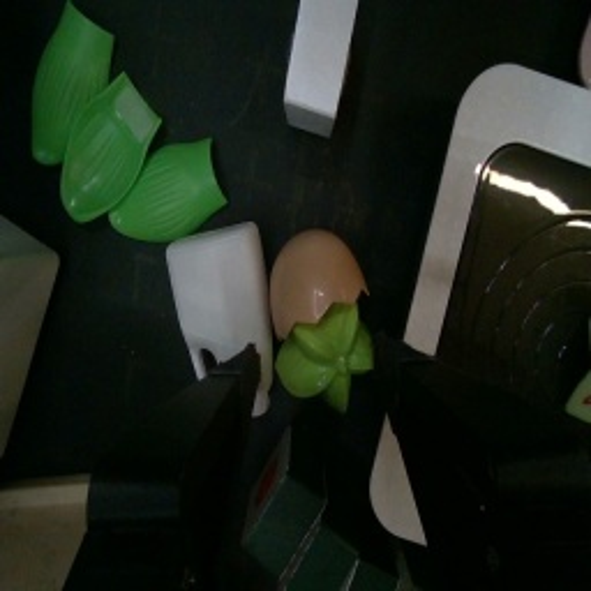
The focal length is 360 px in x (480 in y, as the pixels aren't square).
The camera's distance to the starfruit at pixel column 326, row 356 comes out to 6 in.
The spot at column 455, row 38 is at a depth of 6 in.
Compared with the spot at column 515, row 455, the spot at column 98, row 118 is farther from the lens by 4 in.
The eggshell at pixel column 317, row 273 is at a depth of 6 in.
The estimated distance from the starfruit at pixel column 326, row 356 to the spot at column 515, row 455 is 3 in.
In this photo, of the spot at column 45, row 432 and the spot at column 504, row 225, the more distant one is the spot at column 45, row 432.
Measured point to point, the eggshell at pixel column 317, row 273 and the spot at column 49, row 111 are 5 in apart.
